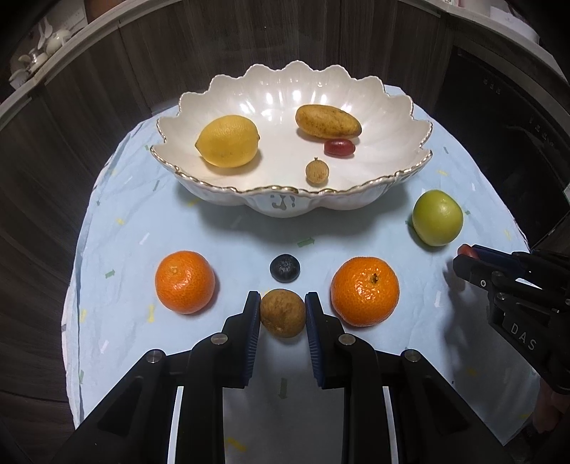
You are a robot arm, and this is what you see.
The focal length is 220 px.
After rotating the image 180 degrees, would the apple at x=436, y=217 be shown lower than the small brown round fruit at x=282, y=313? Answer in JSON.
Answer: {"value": "yes"}
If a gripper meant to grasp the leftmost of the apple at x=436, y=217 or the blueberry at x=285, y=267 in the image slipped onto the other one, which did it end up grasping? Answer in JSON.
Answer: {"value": "the apple"}
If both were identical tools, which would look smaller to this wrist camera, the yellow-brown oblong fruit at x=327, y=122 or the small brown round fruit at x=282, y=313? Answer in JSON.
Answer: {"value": "the yellow-brown oblong fruit"}
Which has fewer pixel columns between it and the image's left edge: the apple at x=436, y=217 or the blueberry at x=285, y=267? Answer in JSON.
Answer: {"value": "the blueberry"}
